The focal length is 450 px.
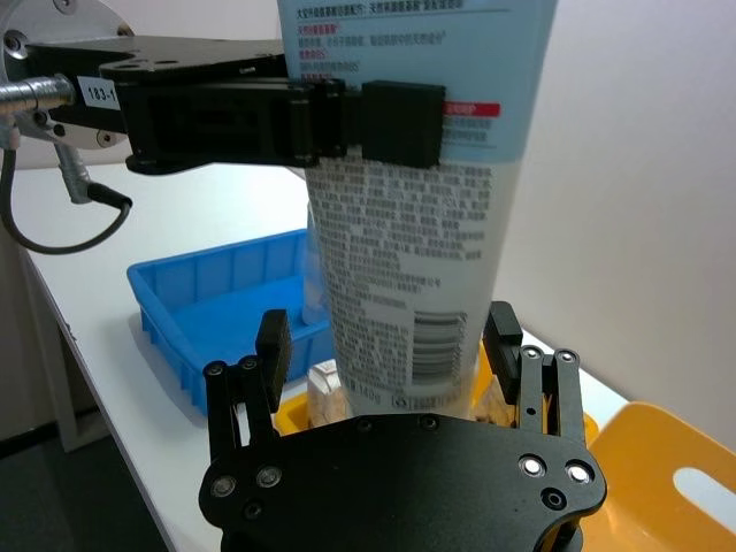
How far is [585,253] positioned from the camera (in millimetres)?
507

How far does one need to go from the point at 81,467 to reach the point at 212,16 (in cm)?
101.8

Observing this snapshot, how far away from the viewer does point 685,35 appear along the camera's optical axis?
40.3 cm

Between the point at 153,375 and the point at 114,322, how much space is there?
0.305ft

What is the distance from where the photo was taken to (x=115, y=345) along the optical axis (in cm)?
46.6

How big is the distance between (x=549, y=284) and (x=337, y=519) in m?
0.505

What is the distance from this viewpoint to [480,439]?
0.113m

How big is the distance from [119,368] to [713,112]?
23.67 inches

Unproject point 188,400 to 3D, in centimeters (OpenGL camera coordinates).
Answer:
(-17.3, -12.1, -42.9)

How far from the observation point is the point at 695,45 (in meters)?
0.399

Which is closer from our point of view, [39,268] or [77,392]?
[39,268]

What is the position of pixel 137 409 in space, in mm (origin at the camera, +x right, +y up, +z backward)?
(-212, -125, -409)

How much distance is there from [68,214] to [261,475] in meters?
0.697

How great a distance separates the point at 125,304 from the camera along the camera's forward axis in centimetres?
51.8

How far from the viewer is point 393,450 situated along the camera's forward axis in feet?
0.371

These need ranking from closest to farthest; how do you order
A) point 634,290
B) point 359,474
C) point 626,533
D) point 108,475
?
point 359,474 < point 626,533 < point 634,290 < point 108,475

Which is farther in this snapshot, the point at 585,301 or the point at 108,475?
the point at 108,475

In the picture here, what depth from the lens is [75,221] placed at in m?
0.641

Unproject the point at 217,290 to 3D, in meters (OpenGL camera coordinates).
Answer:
(-0.185, -0.021, -0.550)

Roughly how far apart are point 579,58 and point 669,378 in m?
0.352

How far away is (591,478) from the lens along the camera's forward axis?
0.346 ft

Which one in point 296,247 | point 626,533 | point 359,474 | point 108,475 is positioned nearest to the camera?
point 359,474

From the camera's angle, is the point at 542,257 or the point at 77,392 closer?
the point at 542,257
